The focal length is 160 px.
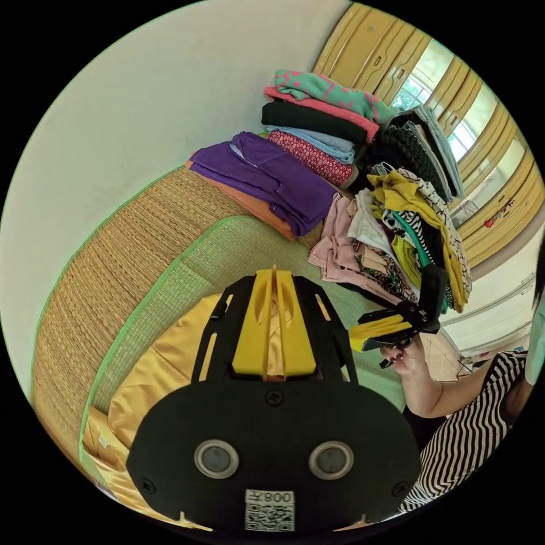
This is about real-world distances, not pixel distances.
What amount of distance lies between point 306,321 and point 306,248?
39.7 centimetres

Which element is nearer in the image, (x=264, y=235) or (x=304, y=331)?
(x=304, y=331)

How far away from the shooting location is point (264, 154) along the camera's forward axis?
1.654 ft

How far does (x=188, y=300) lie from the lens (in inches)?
12.25

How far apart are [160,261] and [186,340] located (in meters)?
0.197

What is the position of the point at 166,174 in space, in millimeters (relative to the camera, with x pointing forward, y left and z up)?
(413, 390, 362)

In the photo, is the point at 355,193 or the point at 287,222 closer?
the point at 287,222

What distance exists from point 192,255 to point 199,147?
0.469 metres

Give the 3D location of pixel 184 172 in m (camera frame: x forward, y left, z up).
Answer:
(0.443, 0.328, 0.373)

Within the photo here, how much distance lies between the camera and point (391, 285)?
0.418 metres

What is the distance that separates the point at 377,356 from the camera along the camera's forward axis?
385 mm

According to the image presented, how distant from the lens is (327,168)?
58.3 cm

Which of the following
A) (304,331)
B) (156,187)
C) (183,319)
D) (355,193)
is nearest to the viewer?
(304,331)

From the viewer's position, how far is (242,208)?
1.477 feet

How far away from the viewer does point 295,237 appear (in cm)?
40.8

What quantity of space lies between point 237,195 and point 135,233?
30.6 cm

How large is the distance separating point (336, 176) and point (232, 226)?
1.715 feet

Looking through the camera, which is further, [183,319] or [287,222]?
[287,222]

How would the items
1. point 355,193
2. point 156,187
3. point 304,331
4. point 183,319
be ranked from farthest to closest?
point 355,193 > point 156,187 > point 183,319 > point 304,331

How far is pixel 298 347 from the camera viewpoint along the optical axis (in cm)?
7.0

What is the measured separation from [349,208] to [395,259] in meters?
0.261

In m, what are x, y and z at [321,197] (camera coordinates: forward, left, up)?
(0.475, -0.149, 0.262)

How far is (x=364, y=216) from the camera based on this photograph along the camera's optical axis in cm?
43.8
